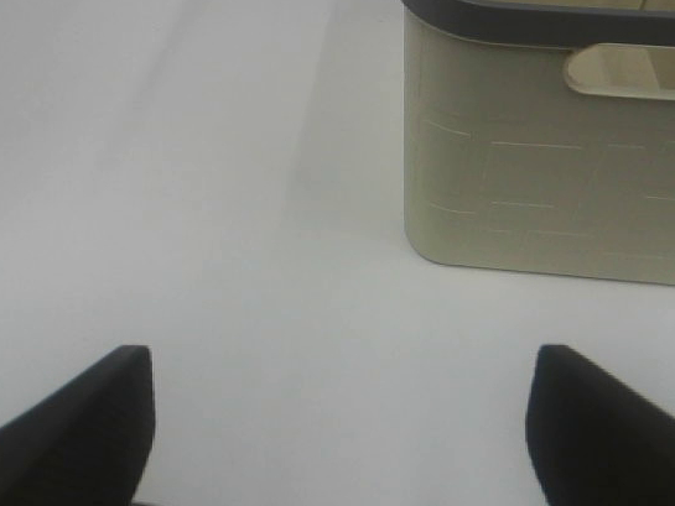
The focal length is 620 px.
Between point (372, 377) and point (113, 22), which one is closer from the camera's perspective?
point (372, 377)

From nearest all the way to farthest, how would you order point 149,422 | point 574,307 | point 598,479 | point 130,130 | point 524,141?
point 598,479 → point 149,422 → point 524,141 → point 574,307 → point 130,130

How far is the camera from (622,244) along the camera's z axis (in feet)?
1.28

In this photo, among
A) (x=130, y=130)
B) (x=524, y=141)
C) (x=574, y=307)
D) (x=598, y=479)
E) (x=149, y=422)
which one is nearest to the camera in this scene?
(x=598, y=479)

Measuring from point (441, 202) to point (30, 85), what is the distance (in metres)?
0.41

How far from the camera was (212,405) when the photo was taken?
387 mm

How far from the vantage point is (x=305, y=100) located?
549 mm

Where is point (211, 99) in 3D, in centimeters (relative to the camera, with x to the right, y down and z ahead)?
(-11.3, -13.7, 55.0)

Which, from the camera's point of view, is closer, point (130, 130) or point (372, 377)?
point (372, 377)

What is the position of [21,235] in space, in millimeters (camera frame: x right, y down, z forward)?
(-236, -13, 468)

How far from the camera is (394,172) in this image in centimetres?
49.9

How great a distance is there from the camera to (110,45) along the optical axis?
0.60 meters

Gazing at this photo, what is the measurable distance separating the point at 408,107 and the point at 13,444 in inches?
11.63

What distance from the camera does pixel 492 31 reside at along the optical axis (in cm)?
27.0

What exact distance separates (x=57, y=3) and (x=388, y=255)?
0.46 m

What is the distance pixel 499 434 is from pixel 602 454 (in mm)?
293

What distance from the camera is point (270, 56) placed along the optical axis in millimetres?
586

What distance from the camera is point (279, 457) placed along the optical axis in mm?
366

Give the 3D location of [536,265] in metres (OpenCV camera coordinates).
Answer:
(0.136, 0.008, 0.422)

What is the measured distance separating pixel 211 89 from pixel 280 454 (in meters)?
0.34

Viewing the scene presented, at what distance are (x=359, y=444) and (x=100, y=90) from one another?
1.283ft

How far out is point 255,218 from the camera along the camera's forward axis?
47.3 centimetres

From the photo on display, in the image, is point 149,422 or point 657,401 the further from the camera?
point 657,401
